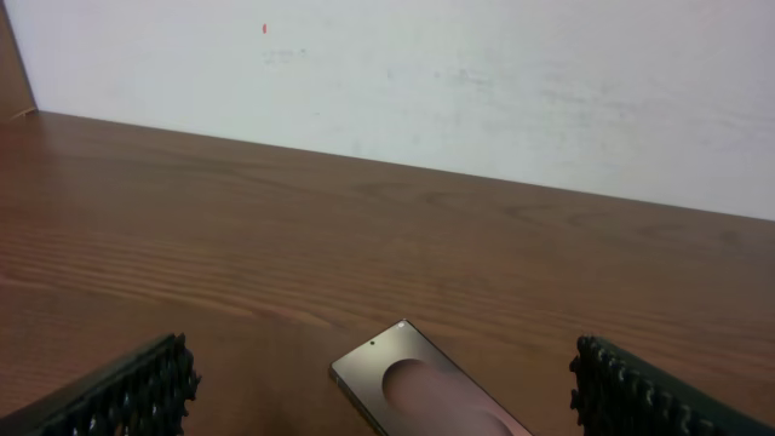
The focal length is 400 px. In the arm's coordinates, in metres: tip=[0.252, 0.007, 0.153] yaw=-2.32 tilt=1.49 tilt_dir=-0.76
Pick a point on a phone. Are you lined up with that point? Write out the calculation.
Phone: at (415, 395)
Where the gripper would land if it went straight down: below the picture
Gap right in the picture ≈ 0.042 m
Gap up in the picture ≈ 0.103 m
Picture right, in the arm's axes = (cos(yaw), sin(yaw)) = (cos(-2.32), sin(-2.32)) = (-0.681, -0.732)
Picture up, in the arm's axes = (-sin(yaw), cos(yaw)) = (0.732, -0.681)
Move = gap right × picture right + gap up × picture up = 0.042 × (-0.681, -0.732) + 0.103 × (0.732, -0.681) = (0.047, -0.101) m
Target = tip + move = (0.252, 0.007) + (0.047, -0.101) = (0.299, -0.094) m
Length of the move = √(0.047² + (-0.101)²) = 0.111 m
Lined up (within 0.02 m)? 0.111 ≥ 0.02, so no
